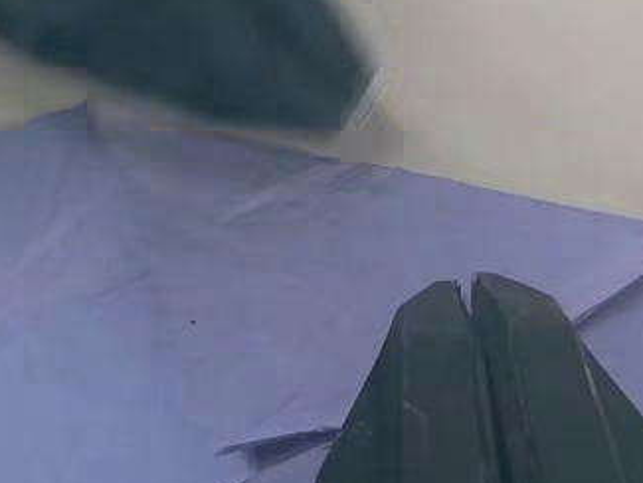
Operator: What's the camera depth reading for the spot at pixel (266, 167)? In centimetres, please.
Robot: 11.8 cm
Operator: Which object lies further away from the lens, the spot at pixel (638, 297) or the spot at pixel (279, 177)?
Robot: the spot at pixel (279, 177)
Operator: Am I right that the spot at pixel (301, 371) is closer to the camera than the spot at pixel (361, 107), or not? (Y/N)
Robot: Y
Operator: What's the range from the camera to the spot at pixel (236, 476)? In centimetres, please.
Robot: 9.3 cm
Operator: Find the depth of the spot at pixel (594, 196). In centimetres, please.
Robot: 11.5 cm
